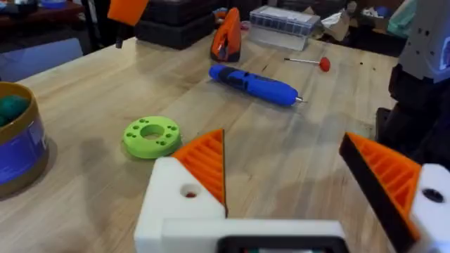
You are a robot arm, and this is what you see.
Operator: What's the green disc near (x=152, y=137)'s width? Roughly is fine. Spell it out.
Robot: Three inches
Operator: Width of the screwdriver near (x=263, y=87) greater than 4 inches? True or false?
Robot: False
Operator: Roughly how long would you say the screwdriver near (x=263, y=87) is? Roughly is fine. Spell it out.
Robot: Nine inches
